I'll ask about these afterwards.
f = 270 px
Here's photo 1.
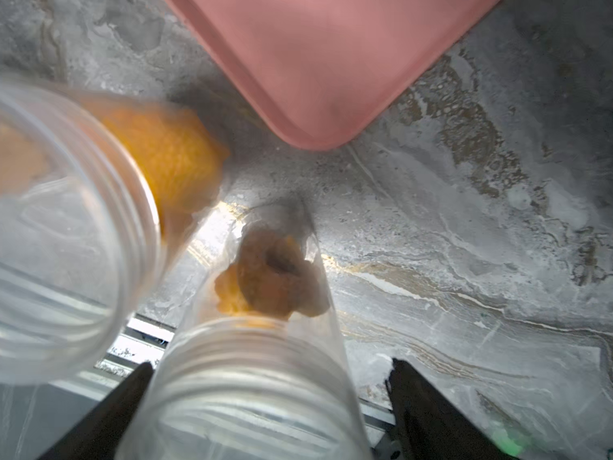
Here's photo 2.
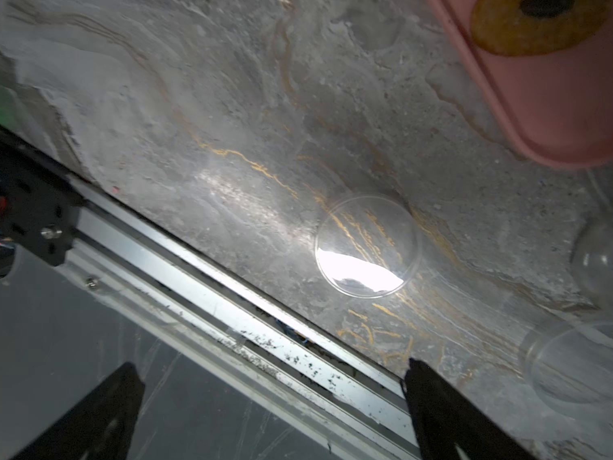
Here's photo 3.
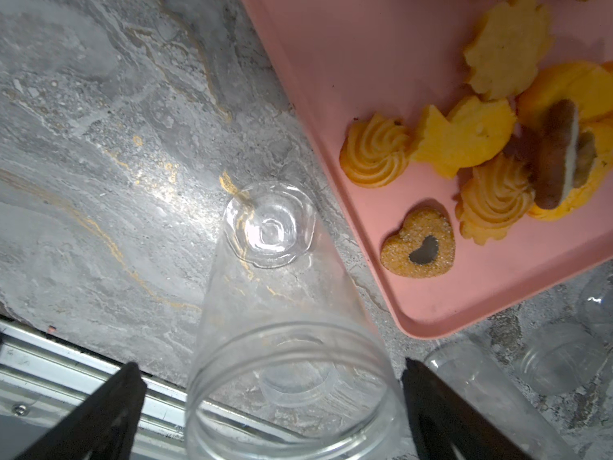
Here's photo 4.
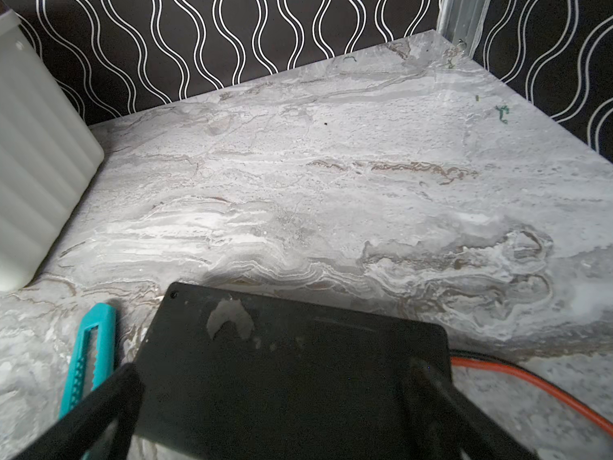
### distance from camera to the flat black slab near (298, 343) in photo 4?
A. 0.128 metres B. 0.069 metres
A

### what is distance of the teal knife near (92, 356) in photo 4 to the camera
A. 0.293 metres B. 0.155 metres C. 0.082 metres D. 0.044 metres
B

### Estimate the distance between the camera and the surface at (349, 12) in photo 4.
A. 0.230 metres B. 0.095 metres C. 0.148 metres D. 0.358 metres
D

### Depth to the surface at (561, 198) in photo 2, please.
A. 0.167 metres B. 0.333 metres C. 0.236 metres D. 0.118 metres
A

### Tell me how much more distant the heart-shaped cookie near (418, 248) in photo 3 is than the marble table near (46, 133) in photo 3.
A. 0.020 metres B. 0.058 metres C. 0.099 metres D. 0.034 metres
B

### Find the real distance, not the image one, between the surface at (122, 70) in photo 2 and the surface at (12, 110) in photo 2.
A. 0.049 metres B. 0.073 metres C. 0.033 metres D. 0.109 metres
D

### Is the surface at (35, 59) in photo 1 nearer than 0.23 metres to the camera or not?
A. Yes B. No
A

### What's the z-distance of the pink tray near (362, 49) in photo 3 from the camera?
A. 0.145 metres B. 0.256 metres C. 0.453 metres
A

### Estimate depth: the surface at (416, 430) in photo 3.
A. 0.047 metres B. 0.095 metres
B

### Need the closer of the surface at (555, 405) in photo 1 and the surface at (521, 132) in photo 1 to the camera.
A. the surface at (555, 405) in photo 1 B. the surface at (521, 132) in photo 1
B

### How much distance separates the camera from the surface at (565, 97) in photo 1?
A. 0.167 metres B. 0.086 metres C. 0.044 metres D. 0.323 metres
A

